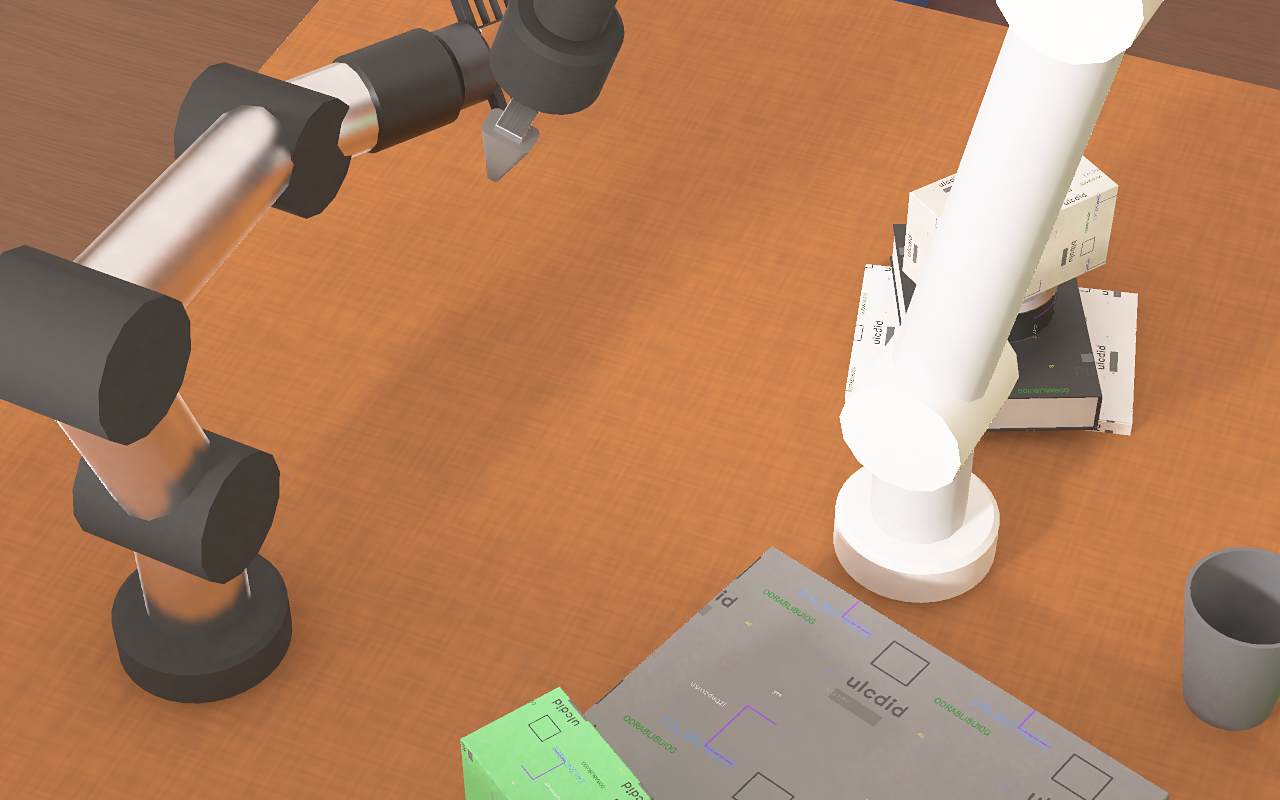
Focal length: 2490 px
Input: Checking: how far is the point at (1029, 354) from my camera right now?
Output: Roughly 1.69 meters from the viewpoint.
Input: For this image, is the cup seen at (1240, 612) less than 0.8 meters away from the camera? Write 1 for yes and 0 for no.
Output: 0
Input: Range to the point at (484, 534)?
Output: It's roughly 1.64 meters from the lens.
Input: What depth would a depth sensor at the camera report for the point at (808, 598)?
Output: Maybe 1.52 meters.
